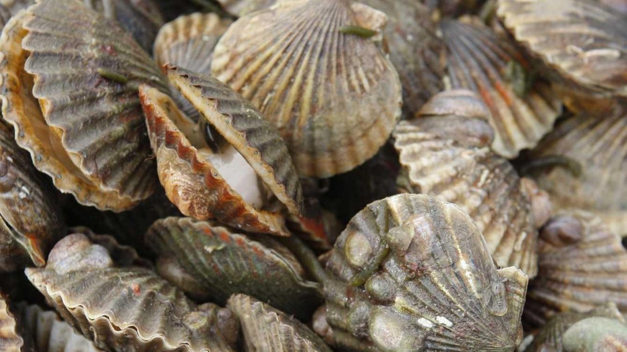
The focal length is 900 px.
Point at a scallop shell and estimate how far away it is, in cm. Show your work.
Position in the image: (420, 282)
Edge pixels: (329, 258), (521, 309)
Span in pixels = sqrt((521 - 329)^2 + (309 - 258)^2) = 199 px
Physical span: about 6.5 cm
Distance from the camera = focal length * physical span / span in pixels = 900 * 6.5 / 199 = 29.4 cm
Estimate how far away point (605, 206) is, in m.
0.41
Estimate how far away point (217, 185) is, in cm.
30.7
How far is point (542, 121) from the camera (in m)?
0.41
